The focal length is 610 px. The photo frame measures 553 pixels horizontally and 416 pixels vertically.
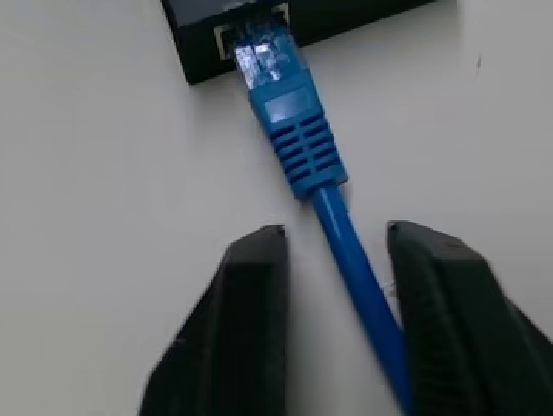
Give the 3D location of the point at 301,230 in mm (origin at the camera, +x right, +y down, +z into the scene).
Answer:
(4, 4, 106)

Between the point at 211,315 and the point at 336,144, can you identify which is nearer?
the point at 211,315

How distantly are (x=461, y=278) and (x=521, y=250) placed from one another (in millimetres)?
33

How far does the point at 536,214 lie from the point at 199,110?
6.3 cm

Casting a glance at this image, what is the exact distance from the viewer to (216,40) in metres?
0.11

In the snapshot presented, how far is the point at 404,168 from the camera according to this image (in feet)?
0.35

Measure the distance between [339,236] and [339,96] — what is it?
29 millimetres

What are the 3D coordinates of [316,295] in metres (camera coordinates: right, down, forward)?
(0.007, 0.014, 0.101)

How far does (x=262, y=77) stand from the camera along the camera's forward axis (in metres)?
0.11

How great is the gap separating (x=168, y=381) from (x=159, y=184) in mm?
50

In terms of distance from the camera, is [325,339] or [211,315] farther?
[325,339]

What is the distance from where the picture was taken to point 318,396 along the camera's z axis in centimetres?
9.5

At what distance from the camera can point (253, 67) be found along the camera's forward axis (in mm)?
107

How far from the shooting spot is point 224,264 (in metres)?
0.08

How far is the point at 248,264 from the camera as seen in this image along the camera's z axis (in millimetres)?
76

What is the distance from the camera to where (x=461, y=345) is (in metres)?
0.07
